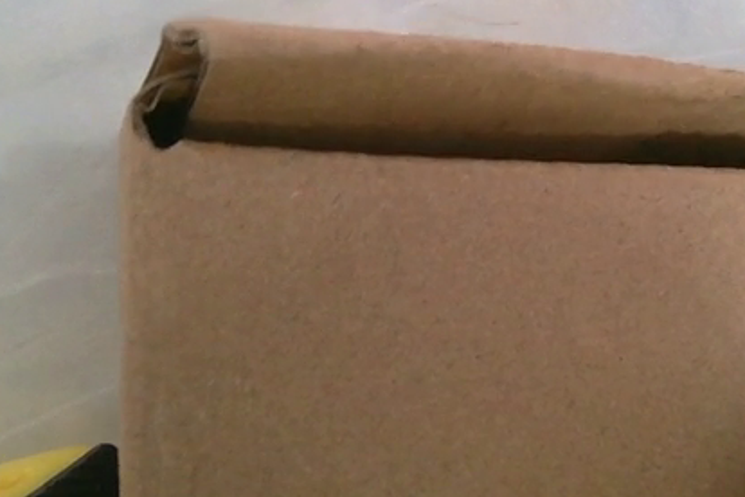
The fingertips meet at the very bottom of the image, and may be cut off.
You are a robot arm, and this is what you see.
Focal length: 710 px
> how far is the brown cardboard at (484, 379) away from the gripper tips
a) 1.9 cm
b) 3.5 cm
a) 1.9 cm
